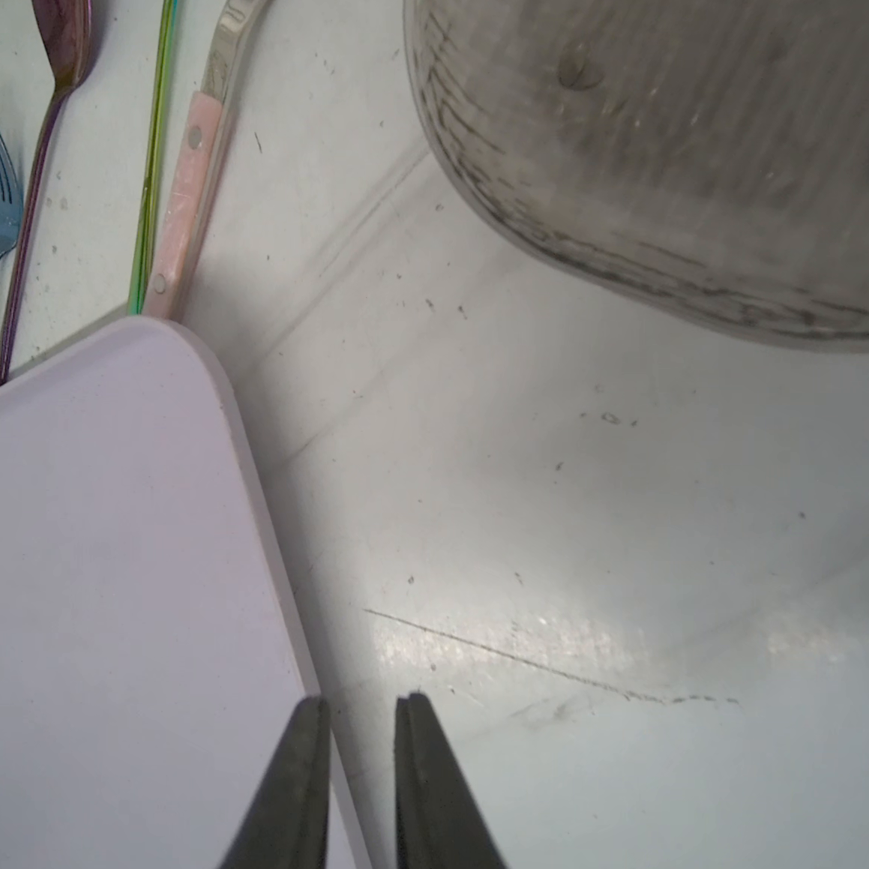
Operator: Someone who gets it wrong says the blue fork at (4, 186) is on which side of the gripper in the camera view, left or right?
a. right
b. left
Robot: a
Operator: If the robot shifts sideways to the camera's right, does it go toward or away from the purple spoon at (60, 27)?
a. away from
b. toward
Robot: a
